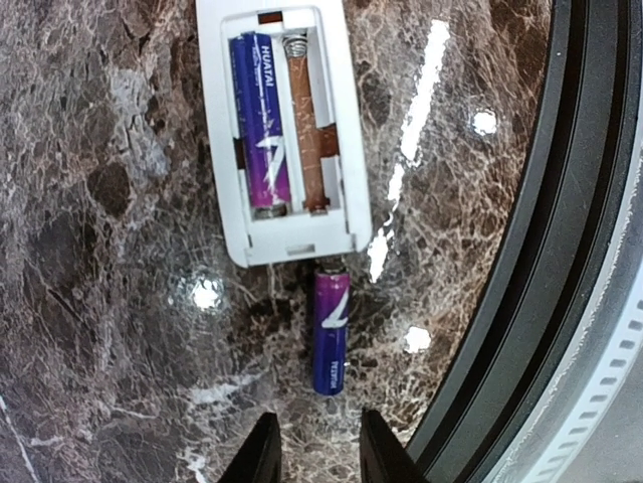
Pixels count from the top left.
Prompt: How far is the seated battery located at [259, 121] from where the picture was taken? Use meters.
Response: 0.075 m

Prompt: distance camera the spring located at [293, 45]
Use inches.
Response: 2.9 in

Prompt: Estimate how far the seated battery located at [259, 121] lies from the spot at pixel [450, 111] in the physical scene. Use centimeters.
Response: 6.0 cm

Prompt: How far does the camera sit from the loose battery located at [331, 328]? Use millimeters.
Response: 98 mm

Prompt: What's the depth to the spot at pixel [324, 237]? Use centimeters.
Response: 8.3 cm

